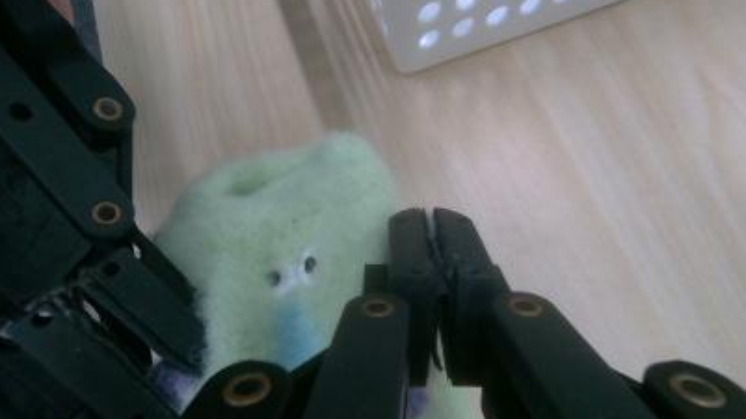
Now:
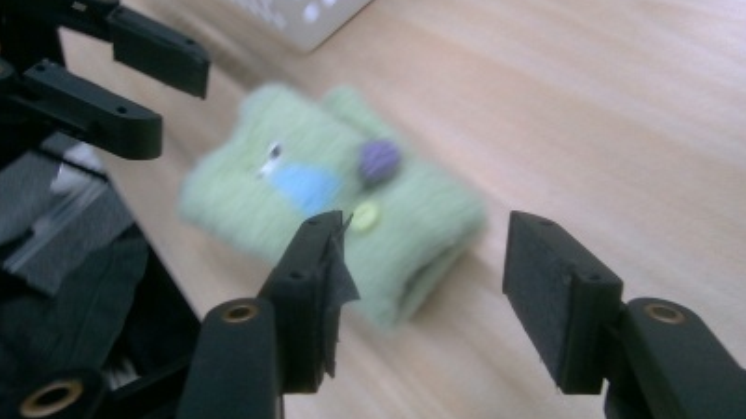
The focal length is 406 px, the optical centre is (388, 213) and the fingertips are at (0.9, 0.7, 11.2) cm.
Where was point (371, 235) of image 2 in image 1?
out of view
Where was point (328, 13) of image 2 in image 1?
[447, 45]
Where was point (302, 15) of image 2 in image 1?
[417, 38]
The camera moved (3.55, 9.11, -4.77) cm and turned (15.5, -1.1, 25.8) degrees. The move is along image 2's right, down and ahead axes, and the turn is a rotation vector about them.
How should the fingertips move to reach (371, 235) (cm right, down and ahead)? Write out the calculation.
In image 1: out of view, so can't triangulate
Depth ≈ 13.0 cm
Right of the camera = (x − centre x) × depth ÷ focal length = (371 − 388) × 13.0 ÷ 406 = -0.5 cm
Down from the camera = (y − centre y) × depth ÷ focal length = (235 − 213) × 13.0 ÷ 406 = 0.7 cm
Offset = (right, down, depth) − fingertips = (-0.5, 0.7, 13.0) − (0.9, 0.7, 11.2) = (-1.4, 0.0, 1.8) cm
Between the fingers? no
